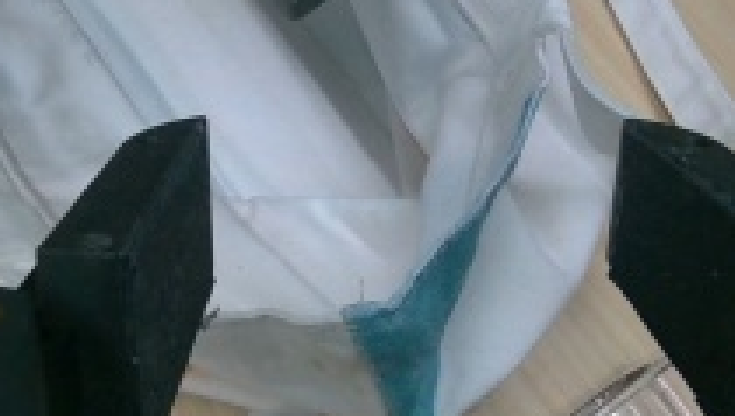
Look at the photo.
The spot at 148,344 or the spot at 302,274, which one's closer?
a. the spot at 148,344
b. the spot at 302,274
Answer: a.
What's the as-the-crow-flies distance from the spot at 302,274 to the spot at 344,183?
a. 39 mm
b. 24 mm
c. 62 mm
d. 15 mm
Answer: c.
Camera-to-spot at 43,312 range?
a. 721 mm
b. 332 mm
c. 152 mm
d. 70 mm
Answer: d.
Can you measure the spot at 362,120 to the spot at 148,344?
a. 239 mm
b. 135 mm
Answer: a.
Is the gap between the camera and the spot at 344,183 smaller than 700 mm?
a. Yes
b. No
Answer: a.
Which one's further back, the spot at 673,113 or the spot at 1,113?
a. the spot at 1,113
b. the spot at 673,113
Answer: b.
